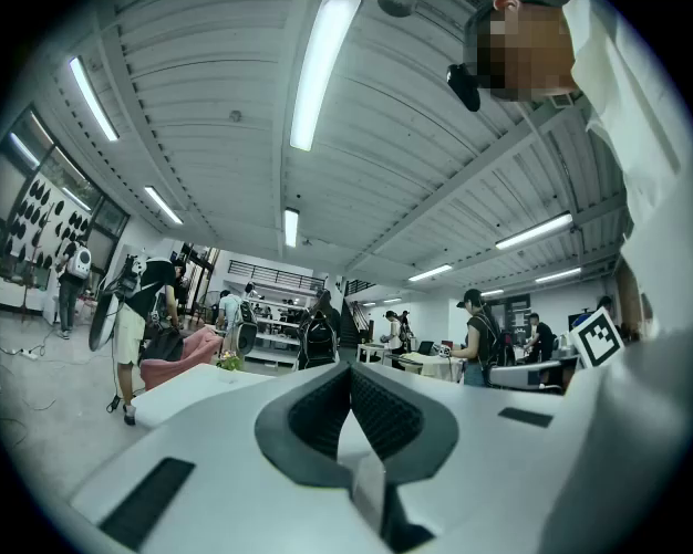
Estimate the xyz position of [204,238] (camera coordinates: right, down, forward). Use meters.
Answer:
(-4.016, -1.106, 3.822)

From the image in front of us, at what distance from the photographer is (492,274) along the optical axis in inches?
150.69

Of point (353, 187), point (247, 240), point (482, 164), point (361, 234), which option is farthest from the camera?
point (247, 240)

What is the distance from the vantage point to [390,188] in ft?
6.652

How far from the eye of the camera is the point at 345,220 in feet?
9.391

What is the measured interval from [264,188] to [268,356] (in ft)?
11.268

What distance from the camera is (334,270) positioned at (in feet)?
16.169

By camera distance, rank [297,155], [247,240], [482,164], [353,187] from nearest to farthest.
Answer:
[482,164] → [297,155] → [353,187] → [247,240]

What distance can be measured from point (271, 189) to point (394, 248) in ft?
8.560

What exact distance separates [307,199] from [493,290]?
5.860 m

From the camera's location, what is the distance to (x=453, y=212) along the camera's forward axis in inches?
86.16

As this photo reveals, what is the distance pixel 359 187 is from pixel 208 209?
10.212 feet

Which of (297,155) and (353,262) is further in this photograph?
(353,262)

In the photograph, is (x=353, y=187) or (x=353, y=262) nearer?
(x=353, y=187)

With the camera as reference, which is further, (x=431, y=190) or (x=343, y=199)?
(x=343, y=199)

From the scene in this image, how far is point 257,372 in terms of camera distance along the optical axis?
276.8 centimetres

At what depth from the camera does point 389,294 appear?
19.158ft

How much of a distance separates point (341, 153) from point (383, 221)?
54.52 inches

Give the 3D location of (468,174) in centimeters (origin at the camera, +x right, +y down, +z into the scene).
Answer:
(134.3, -113.8, 142.2)

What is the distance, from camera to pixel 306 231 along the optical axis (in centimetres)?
338.5

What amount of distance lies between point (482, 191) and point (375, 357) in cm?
411.1

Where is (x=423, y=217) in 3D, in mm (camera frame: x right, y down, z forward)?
(1104, -863, 2201)

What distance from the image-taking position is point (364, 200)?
7.641ft
